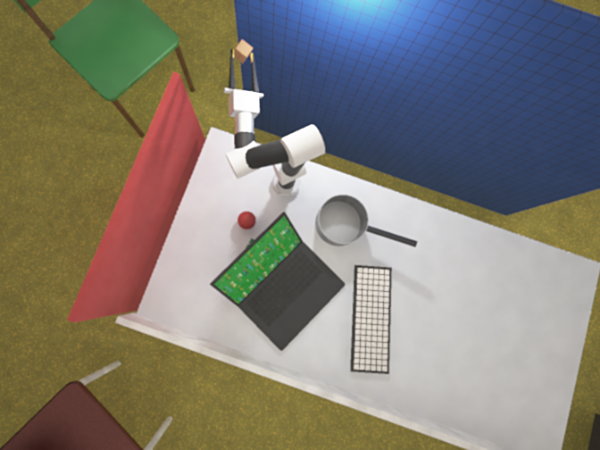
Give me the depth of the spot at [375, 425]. 6.6 ft
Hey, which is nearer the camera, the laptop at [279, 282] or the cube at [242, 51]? the cube
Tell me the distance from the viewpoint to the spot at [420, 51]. 3.9 ft
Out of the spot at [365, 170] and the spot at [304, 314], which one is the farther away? the spot at [365, 170]
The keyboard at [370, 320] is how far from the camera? 4.5 ft
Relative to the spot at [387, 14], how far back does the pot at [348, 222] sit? 1.1 ft
